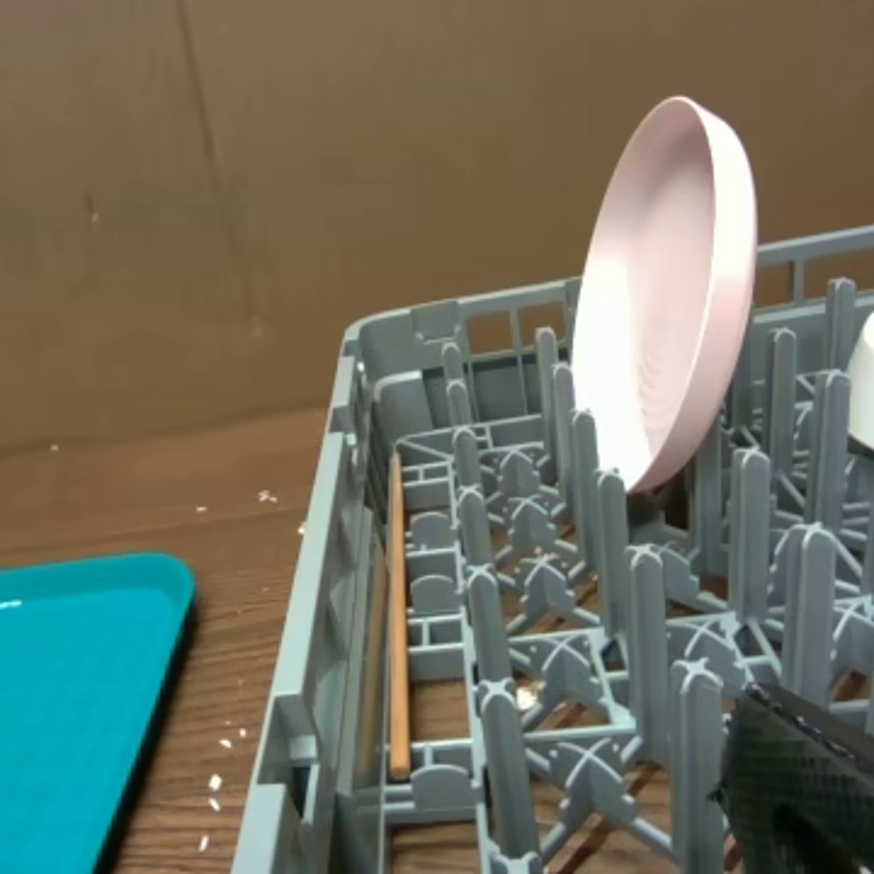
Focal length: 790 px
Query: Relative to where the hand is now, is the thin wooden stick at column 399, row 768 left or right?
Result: right
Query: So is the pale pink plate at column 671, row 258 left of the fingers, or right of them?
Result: right
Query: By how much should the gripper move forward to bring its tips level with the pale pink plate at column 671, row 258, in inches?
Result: 12.2 inches
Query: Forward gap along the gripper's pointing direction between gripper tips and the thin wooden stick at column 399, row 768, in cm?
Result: 13.5 centimetres
